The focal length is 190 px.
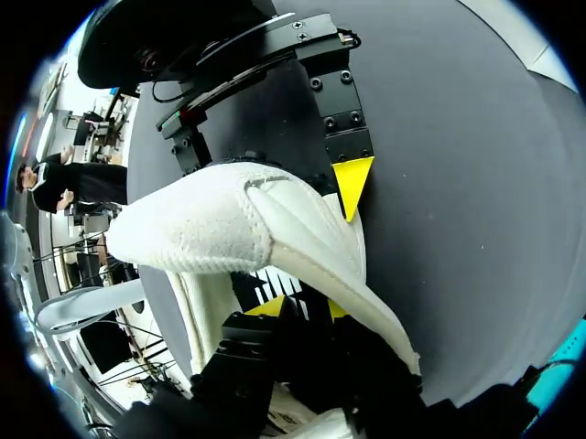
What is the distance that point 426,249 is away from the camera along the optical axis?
0.109 m

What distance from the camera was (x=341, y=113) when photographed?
74 millimetres

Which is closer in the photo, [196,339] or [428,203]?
[196,339]

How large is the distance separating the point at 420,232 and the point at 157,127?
0.646 ft

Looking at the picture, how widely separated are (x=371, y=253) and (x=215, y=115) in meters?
0.196

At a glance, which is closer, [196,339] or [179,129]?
[196,339]

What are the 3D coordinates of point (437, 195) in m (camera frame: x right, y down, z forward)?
(0.085, -0.020, 0.104)

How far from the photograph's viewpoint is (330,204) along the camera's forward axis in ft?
0.345

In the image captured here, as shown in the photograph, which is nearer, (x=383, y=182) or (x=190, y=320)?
(x=190, y=320)

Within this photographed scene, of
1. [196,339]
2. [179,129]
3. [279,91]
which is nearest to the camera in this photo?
[196,339]

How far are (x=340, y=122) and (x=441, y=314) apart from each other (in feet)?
0.470

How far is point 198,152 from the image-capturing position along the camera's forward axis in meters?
0.105

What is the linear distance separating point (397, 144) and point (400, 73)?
6.6 cm

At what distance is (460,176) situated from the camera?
0.316 feet

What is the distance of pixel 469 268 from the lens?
97mm

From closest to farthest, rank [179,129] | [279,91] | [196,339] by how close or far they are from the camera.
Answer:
[196,339], [179,129], [279,91]

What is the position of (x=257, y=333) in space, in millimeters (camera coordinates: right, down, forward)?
(-22, 48, 74)

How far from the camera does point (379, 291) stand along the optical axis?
0.398 ft

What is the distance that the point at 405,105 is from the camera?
105 millimetres

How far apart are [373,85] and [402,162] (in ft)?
0.213

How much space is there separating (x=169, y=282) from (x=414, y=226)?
0.948 ft

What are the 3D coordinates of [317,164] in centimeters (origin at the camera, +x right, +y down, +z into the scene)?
(0.7, -4.3, 13.0)

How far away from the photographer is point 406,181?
0.111 m
